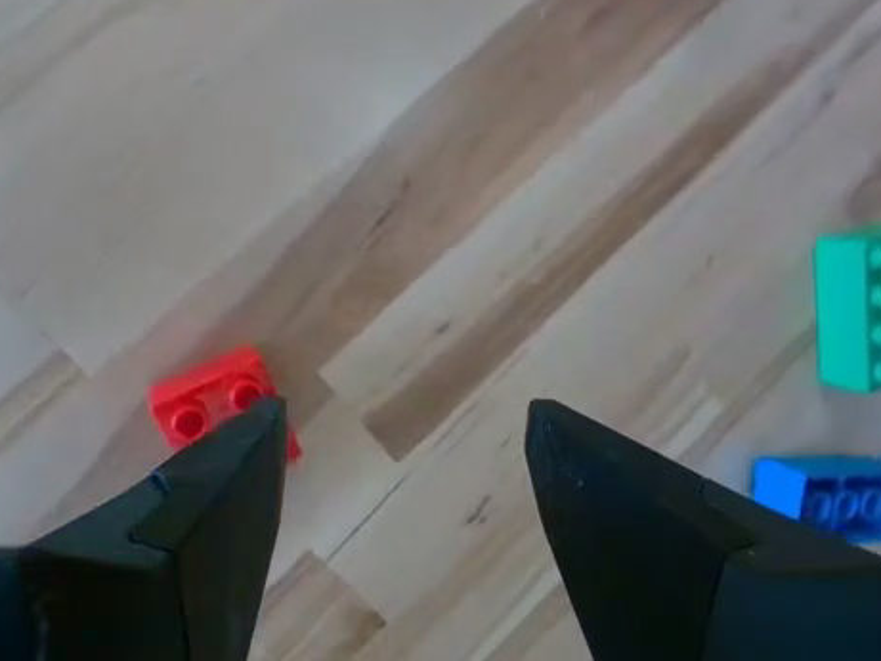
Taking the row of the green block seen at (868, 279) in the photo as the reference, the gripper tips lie below it.
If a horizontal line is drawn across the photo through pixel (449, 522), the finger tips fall above it.
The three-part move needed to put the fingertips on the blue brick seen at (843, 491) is 19 cm right, 10 cm down and 12 cm forward.
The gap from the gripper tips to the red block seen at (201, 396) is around 8 cm.
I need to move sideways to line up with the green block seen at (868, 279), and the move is 19 cm right.
